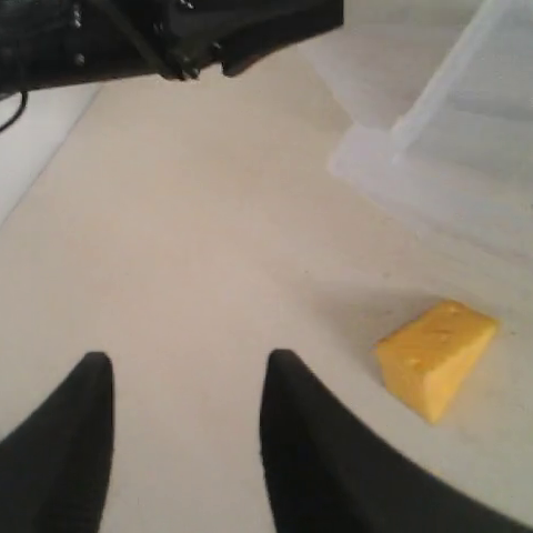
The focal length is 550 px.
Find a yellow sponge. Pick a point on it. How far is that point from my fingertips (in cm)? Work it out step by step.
Where the fingertips would meet: at (186, 388), depth ≈ 12.0 cm
Yellow sponge: at (435, 354), depth ≈ 30.1 cm
Ahead = object depth - fingertip depth = 30.1 - 12.0 = 18.1 cm
Right of the fingertips ≈ 13.5 cm
Down from the fingertips ≈ 2.9 cm
Straight-line distance = √(ahead² + right² + down²) = √(18.1² + 13.5² + 2.9²) = 22.8 cm
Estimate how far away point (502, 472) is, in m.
0.28
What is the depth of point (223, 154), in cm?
58.6
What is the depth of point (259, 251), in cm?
47.9
